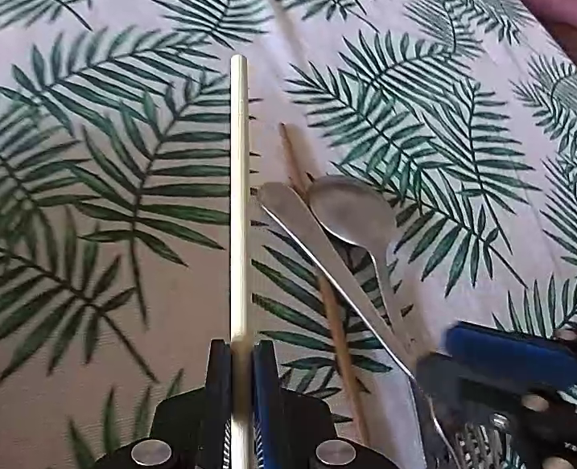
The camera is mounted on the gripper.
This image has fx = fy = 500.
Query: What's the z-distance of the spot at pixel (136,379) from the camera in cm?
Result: 17.5
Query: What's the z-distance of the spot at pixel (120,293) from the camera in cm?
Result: 19.0
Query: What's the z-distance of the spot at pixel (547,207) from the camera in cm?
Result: 30.4
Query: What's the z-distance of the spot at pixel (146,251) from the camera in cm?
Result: 20.3
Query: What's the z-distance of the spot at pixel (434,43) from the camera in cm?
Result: 36.1
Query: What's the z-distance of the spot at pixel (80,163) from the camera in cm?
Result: 21.4
